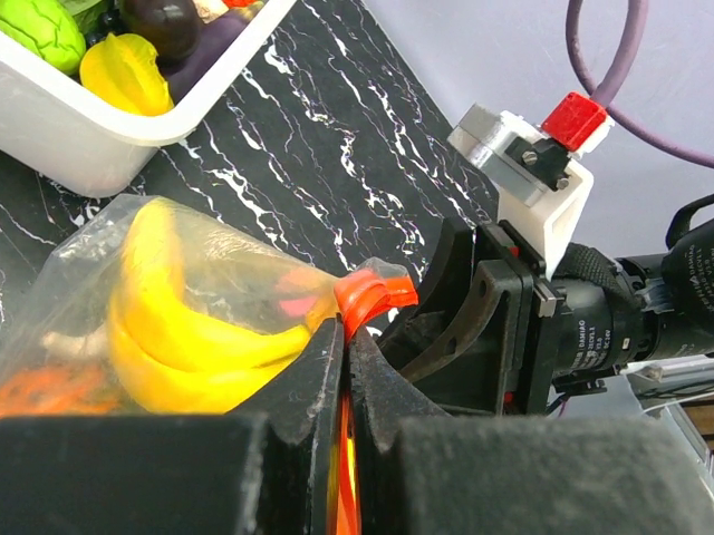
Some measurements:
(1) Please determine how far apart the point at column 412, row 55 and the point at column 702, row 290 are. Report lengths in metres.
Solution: 0.65
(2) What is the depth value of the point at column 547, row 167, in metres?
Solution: 0.20
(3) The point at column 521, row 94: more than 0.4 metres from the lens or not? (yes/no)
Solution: Yes.
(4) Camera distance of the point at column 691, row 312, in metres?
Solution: 0.22
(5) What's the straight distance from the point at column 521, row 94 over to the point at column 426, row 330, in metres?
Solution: 0.58
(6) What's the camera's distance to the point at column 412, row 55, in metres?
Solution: 0.75
